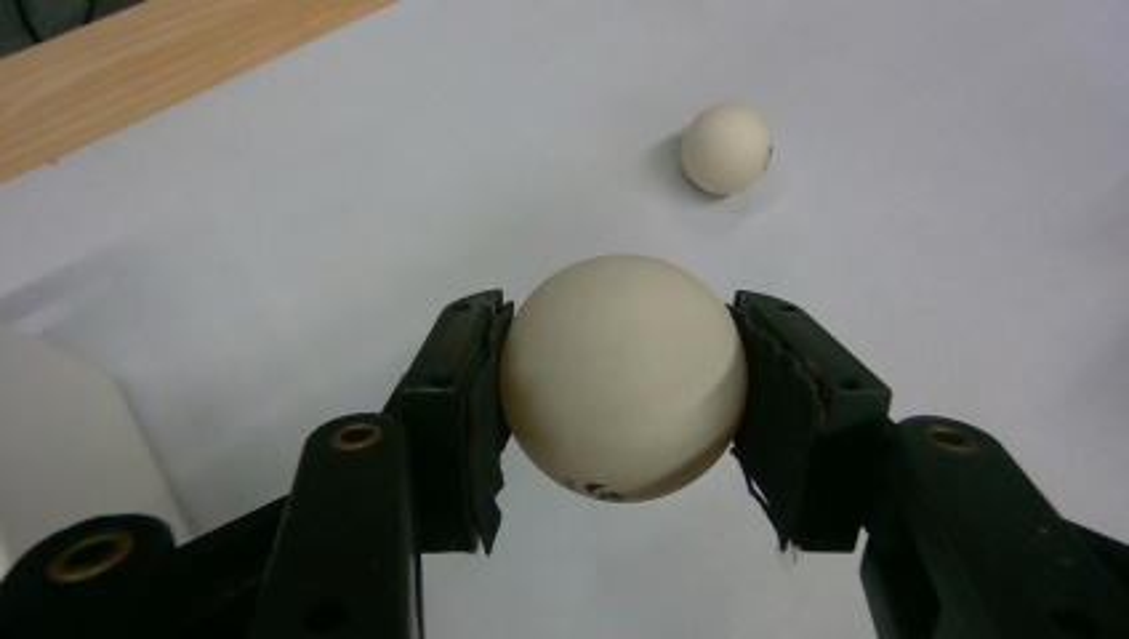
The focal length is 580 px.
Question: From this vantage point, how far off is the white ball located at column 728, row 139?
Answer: 9.7 in

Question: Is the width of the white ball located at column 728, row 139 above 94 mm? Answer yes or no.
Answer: no

